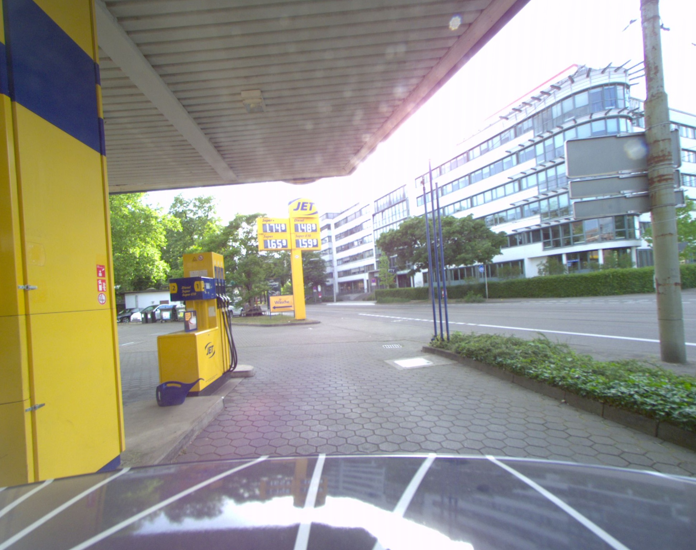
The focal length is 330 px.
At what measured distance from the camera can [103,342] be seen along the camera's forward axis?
246cm

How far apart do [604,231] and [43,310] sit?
4113cm

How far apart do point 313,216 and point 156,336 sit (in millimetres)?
11624

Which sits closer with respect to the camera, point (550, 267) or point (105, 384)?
point (105, 384)

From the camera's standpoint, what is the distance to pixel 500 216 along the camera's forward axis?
42.1m

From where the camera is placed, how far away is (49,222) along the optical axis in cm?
210

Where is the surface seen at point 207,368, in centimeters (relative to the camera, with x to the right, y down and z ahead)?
(-219, 144, 483)

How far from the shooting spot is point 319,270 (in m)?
68.6

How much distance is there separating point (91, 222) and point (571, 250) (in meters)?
40.6

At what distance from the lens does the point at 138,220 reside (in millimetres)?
41736

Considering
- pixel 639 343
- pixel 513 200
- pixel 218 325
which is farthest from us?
pixel 513 200

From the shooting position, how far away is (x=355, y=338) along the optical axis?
42.1 feet

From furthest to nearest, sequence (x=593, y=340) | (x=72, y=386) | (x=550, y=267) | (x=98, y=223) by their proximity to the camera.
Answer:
(x=550, y=267) → (x=593, y=340) → (x=98, y=223) → (x=72, y=386)

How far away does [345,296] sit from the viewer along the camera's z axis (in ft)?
234

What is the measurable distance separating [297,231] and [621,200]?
16579mm

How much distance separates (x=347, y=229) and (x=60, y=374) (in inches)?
3015

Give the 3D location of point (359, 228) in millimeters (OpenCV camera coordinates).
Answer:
(2154, -10188, 73570)

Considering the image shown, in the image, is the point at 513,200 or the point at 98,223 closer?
the point at 98,223

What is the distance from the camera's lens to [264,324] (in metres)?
19.2

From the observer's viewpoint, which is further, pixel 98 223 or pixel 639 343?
pixel 639 343

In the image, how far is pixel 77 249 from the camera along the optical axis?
2332 mm

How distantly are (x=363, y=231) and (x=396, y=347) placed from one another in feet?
203

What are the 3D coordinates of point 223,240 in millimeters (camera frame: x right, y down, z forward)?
(-9672, -2603, 24476)
